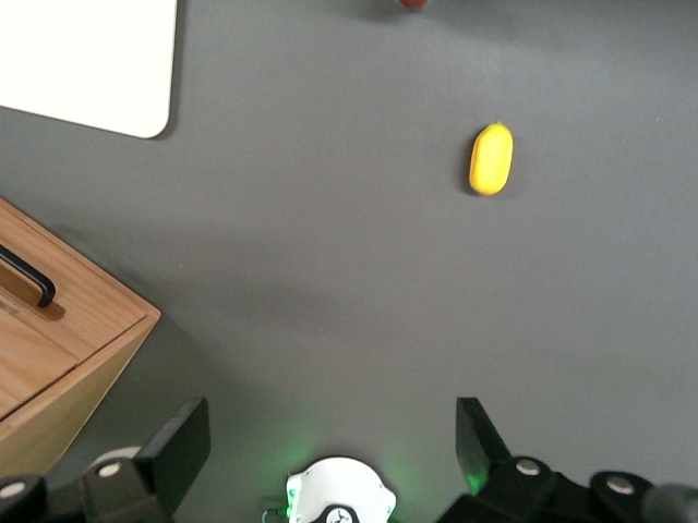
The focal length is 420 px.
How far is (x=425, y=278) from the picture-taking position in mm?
597

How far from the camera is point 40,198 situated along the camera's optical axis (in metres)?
0.589

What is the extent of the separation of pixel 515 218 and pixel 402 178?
0.162 meters

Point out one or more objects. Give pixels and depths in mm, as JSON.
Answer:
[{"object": "yellow lemon", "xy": [492, 158], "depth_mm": 497}, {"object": "wooden two-drawer cabinet", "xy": [55, 339], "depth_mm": 477}]

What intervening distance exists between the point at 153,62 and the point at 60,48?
11.9cm

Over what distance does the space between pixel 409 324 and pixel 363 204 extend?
0.190 metres

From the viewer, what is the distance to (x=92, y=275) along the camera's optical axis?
1.933ft

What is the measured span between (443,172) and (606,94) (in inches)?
8.61

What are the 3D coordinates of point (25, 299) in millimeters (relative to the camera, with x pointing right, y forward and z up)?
(-386, 489, -44)

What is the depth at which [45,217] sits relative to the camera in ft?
1.959

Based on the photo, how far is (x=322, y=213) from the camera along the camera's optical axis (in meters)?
0.576

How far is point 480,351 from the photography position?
62.8cm

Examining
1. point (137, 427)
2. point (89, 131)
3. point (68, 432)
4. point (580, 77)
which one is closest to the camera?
point (580, 77)

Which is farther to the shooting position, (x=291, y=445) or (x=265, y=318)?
(x=291, y=445)

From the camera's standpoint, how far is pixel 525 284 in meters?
0.593

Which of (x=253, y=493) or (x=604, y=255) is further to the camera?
(x=253, y=493)

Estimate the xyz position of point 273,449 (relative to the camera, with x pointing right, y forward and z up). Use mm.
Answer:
(-135, 701, -314)

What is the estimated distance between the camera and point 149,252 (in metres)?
0.606
